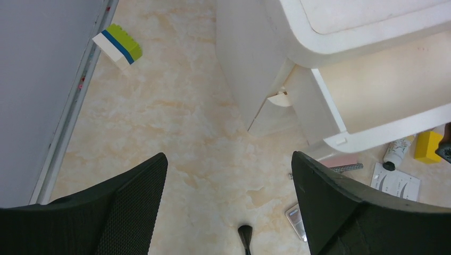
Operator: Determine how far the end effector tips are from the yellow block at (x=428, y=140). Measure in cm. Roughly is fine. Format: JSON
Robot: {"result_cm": 42}
